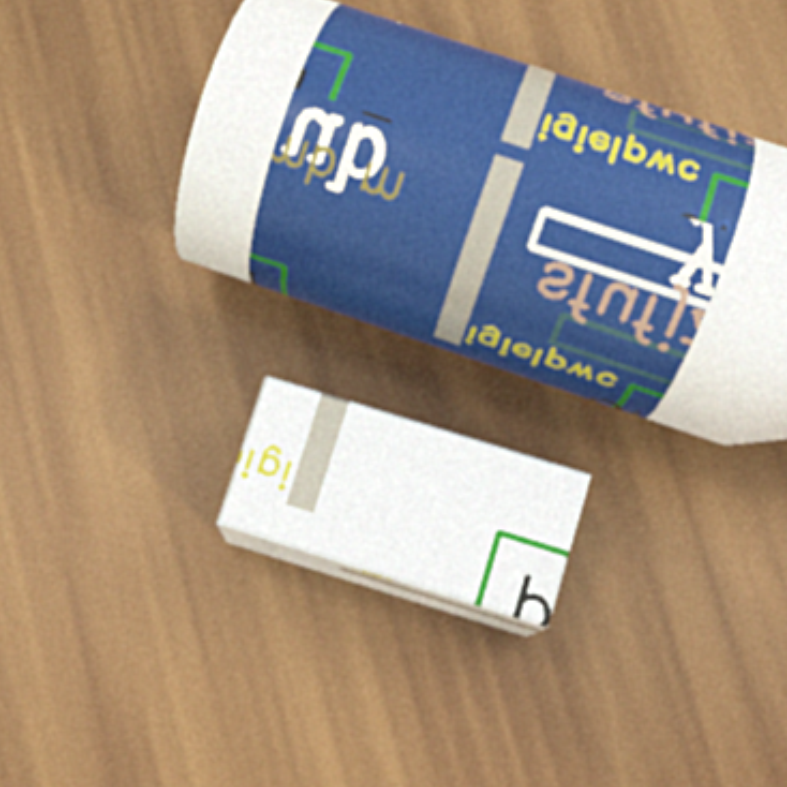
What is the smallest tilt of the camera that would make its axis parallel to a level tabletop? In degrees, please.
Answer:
76
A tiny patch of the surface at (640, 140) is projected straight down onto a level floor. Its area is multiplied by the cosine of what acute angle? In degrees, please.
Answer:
23
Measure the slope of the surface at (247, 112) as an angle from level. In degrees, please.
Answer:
17
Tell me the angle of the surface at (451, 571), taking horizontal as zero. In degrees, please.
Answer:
0
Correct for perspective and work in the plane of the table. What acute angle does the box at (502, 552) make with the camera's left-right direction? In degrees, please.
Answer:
17
